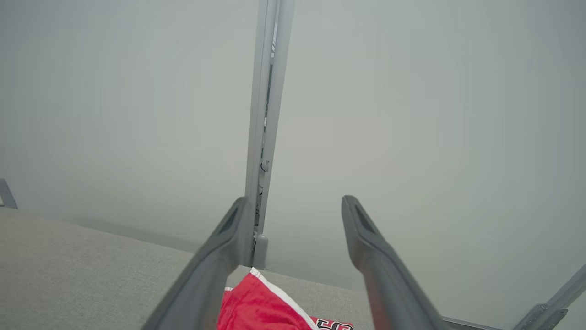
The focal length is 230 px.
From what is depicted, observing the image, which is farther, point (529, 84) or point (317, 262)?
point (317, 262)

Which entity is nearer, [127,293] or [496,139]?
[127,293]

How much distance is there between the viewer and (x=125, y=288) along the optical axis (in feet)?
1.188

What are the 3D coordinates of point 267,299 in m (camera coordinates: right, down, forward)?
(-0.037, 0.202, 0.335)

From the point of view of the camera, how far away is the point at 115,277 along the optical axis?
376 mm

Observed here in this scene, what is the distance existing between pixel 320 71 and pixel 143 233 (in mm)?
791

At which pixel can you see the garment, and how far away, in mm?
(261, 305), 328 mm

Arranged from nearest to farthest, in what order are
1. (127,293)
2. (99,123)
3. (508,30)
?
(127,293) → (508,30) → (99,123)

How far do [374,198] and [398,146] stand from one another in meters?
0.161

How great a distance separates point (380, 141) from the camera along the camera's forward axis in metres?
0.582

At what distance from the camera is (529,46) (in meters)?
0.454

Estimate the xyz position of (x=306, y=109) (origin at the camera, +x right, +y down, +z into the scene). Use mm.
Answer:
(37, -138, 574)

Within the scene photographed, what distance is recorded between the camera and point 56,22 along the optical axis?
1.741 feet

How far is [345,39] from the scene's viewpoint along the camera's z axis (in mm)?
503

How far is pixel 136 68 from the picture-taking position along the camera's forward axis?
568 millimetres

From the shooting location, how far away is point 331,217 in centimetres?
69.0

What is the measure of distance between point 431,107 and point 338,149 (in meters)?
0.240

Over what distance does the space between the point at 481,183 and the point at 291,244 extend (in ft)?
1.869
